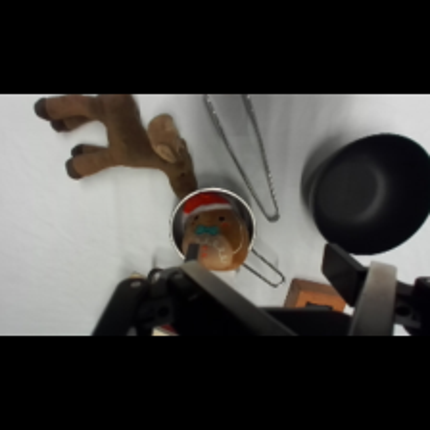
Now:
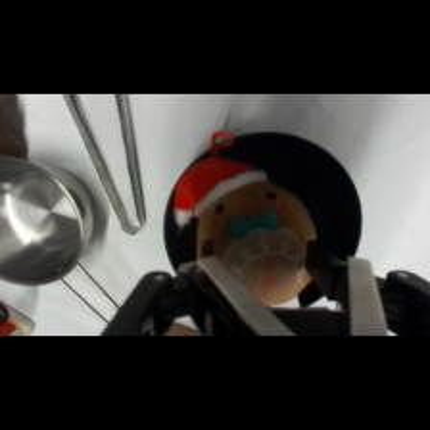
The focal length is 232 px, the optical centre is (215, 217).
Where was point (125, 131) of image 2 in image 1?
[260, 156]
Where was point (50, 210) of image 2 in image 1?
hidden
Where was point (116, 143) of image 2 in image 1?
[252, 165]
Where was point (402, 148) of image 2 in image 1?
out of view
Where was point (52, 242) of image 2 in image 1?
hidden
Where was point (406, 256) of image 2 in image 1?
out of view
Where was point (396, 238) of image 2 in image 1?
out of view
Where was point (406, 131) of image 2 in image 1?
out of view
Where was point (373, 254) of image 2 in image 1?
out of view
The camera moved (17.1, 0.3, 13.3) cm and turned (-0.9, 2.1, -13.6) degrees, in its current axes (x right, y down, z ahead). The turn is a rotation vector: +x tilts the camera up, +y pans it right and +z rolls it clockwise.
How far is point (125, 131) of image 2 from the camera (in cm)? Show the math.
Same point in image 1: (260, 156)
Lens distortion: small
With the camera's turn undone = (260, 156) rotated by (0.9, -2.1, 13.6) degrees = (265, 164)
Disparity in x = 265 − 125 = 140 px
Pixels from centre = 265 − 215 = 50 px
Depth = (focal length × move right − pixels from centre × move ahead) ÷ disparity = (232 × 17.1 − 50 × 13.3) ÷ 140 = (3967.2 − 665) ÷ 140 = 3302.2 ÷ 140 = 23.6 cm
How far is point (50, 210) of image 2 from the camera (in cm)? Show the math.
Same point in image 1: hidden, so can't triangulate
Estimated depth ≈ 26.8 cm
